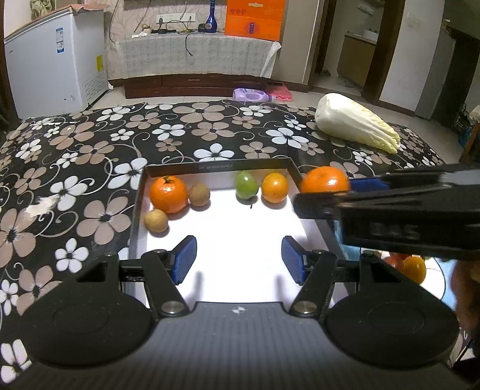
toward the napa cabbage, the camera-relative depth direction for the green fruit at (247, 185): farther
In the frame, the napa cabbage relative to the green fruit at (247, 185) is on the right.
To get to the spot where the smaller orange at (274, 188) is, the green fruit at (247, 185) should go, by the camera's axes, 3.1 cm to the right, 0.3 cm down and 0.2 cm back.
The vertical direction in the picture that takes the smaller orange at (274, 188) to the napa cabbage is up.
